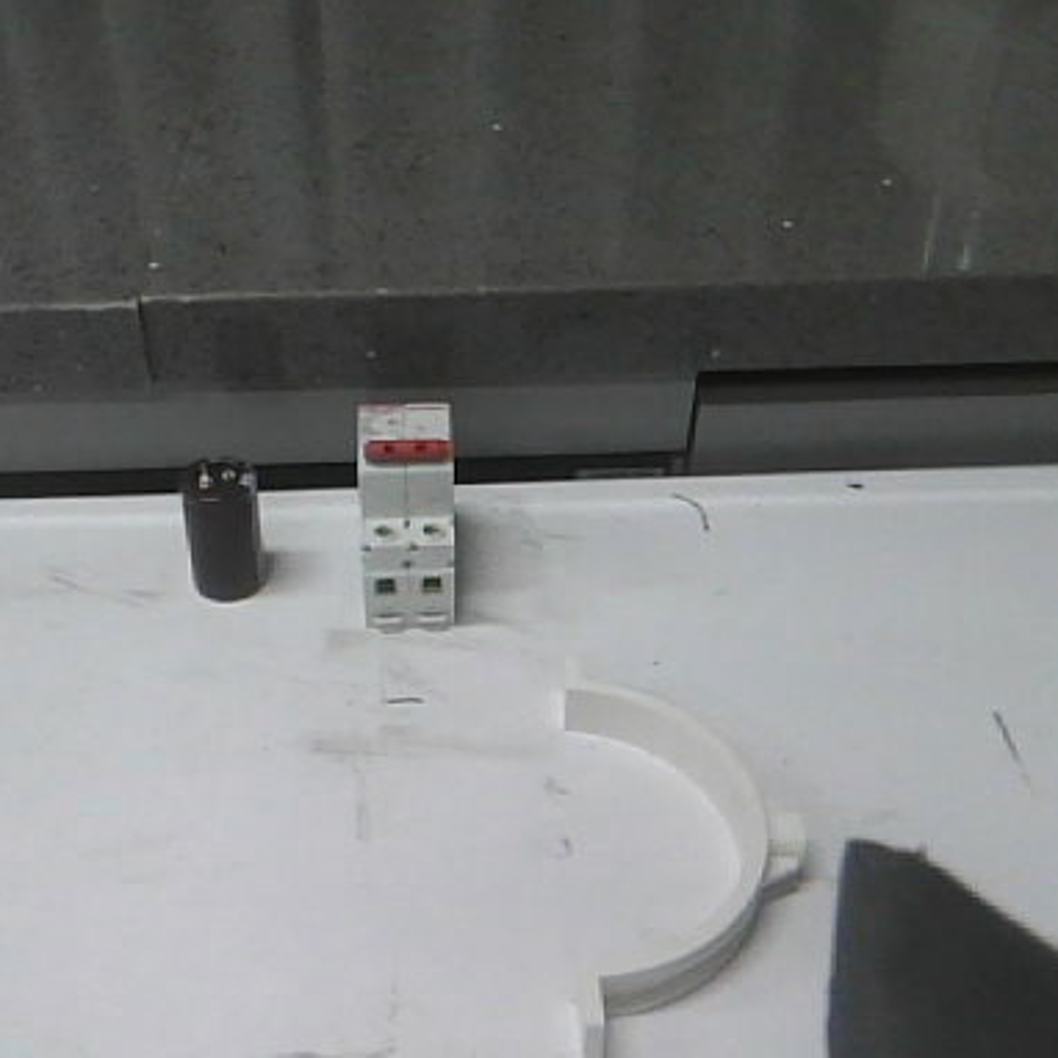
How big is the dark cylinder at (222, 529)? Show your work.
True size ≈ 5.7 cm
Edges: (216, 459), (228, 600)
Apparent size = sqrt((228 - 216)^2 + (600 - 459)^2) = 142 px
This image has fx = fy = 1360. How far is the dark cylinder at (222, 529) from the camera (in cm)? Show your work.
Depth = focal length * true size / apparent size = 1360 * 5.7 / 142 = 54.6 cm
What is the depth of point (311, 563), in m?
0.56
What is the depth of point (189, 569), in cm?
55.8
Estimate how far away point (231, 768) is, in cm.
47.6
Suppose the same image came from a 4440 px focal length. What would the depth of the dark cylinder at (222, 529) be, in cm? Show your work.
Depth = focal length * true size / apparent size = 4440 * 5.7 / 142 = 178.2 cm
